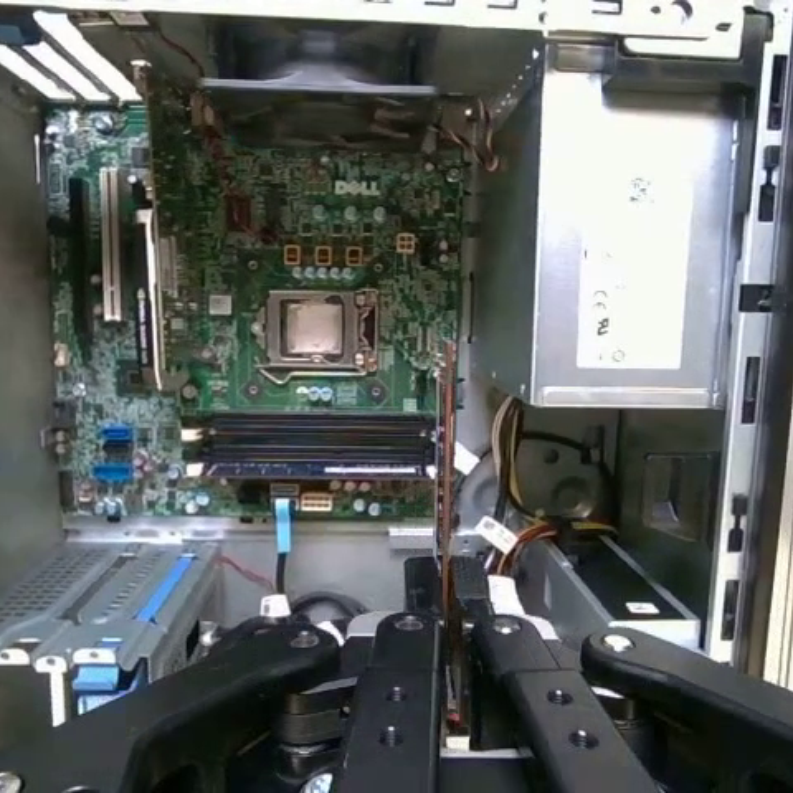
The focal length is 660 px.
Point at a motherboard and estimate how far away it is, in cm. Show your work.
Pixel: (255, 301)
Opposite edges: (54, 300), (459, 297)
Size in the image = sqrt((459 - 54)^2 + (300 - 297)^2) = 405 px
Actual size ≈ 24.3 cm
Depth = focal length * actual size / size in the image = 660 * 24.3 / 405 = 39.6 cm
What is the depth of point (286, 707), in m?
0.102
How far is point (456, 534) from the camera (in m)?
0.424
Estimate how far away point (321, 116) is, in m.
0.284
